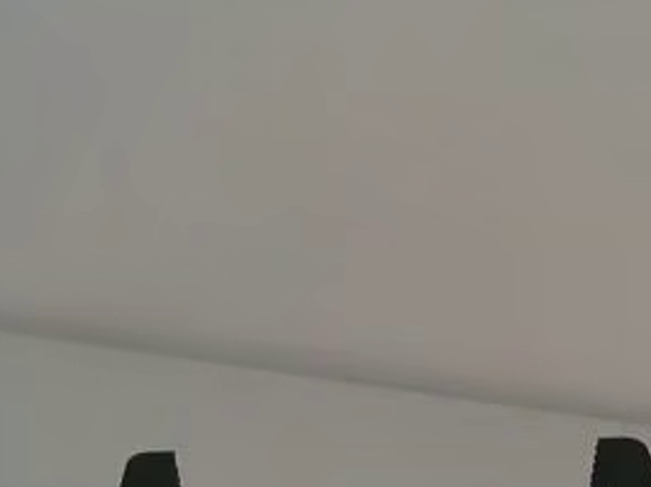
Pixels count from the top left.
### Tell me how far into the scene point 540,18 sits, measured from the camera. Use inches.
15.1 in

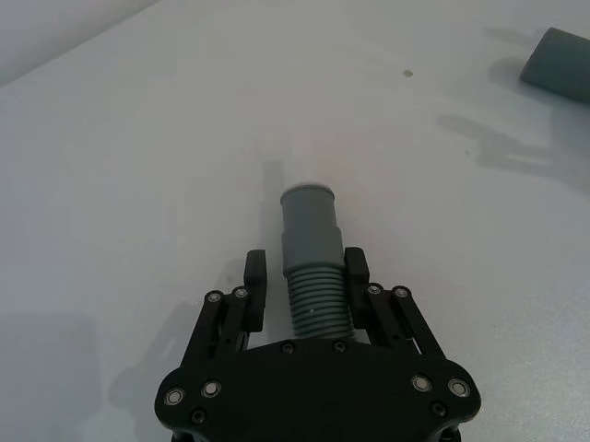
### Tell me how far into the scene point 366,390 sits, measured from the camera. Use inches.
3.6 in

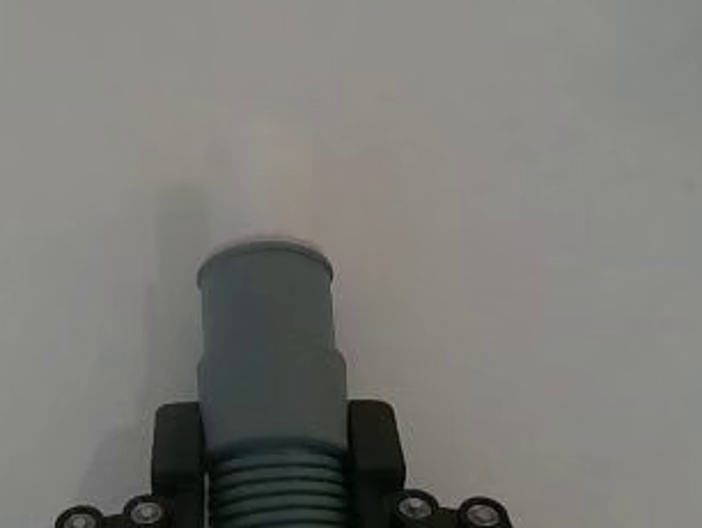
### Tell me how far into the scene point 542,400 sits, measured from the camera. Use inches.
7.1 in

